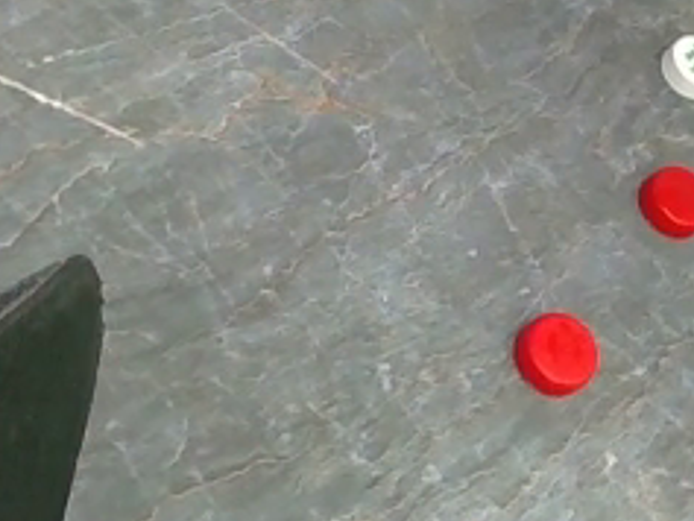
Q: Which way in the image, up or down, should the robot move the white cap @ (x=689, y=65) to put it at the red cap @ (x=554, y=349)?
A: down
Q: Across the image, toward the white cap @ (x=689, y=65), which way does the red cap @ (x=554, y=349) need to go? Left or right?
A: right
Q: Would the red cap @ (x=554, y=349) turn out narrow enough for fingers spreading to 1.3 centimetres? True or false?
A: false
